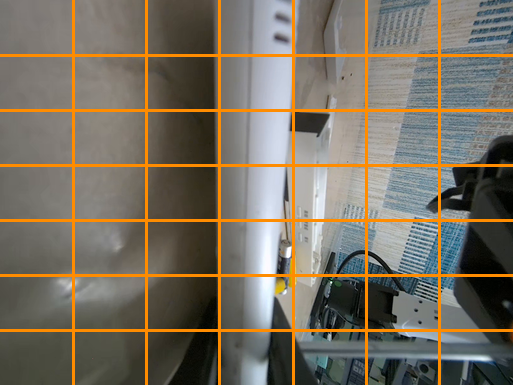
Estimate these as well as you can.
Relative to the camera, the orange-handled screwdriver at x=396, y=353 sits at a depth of 12.2cm.
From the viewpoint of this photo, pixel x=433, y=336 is 37.9cm away.
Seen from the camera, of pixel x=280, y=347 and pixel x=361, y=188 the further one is pixel x=361, y=188.
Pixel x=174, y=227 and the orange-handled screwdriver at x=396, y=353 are 13.4cm apart.
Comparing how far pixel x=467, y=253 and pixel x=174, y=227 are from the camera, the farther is pixel x=467, y=253.
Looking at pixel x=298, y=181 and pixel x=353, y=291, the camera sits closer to pixel x=298, y=181.
